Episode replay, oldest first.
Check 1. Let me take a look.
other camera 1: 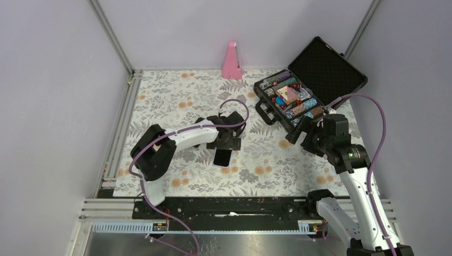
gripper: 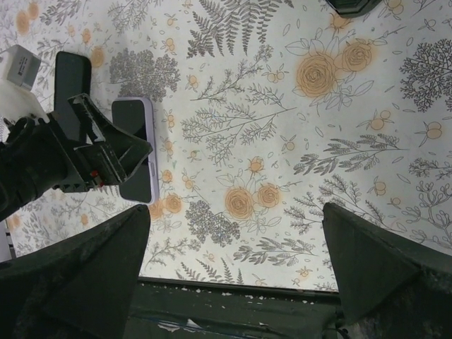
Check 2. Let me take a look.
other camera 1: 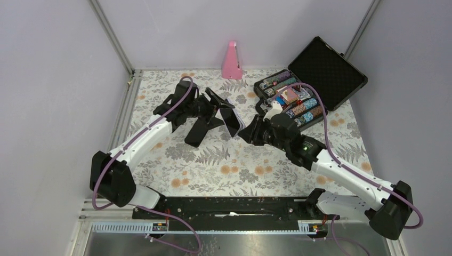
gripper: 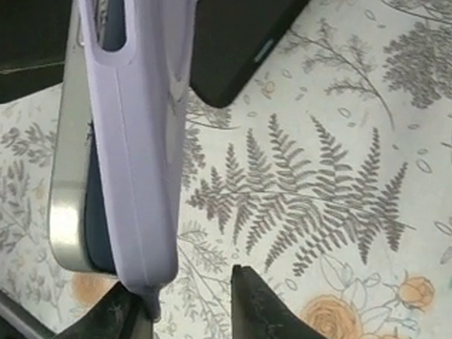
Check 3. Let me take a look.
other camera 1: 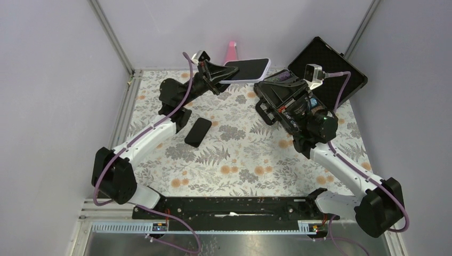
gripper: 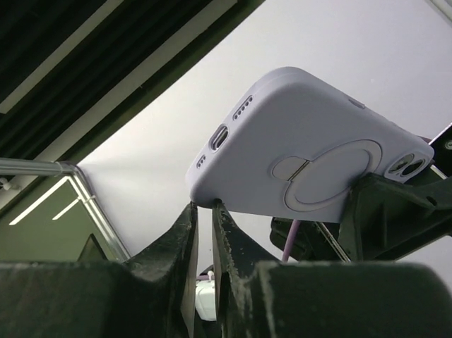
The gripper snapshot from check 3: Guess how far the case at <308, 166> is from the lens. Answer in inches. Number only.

5.7

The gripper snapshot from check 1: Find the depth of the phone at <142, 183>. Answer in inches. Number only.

17.3

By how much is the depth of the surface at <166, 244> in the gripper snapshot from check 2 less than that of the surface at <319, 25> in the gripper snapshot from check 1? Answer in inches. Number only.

7.1

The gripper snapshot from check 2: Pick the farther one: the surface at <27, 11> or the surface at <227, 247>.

surface at <227, 247>

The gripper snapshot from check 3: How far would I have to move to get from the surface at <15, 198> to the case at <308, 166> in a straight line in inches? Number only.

131.3

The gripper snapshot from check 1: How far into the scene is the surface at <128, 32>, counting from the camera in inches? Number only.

16.7

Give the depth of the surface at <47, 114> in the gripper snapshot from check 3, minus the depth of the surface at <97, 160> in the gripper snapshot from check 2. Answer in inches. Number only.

85.0

